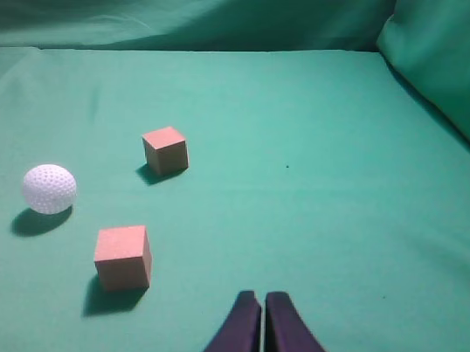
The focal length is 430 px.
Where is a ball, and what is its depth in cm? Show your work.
Position in the image: (48, 187)
Opposite edges: (49, 164), (49, 214)
Span in pixels = 214 - 164 = 50 px
True span: about 3.9 cm
Depth = focal length * true span / span in pixels = 430 * 3.9 / 50 = 33.5 cm
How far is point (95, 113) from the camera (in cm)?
50.1
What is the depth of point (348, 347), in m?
0.251
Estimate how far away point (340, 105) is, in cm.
51.0
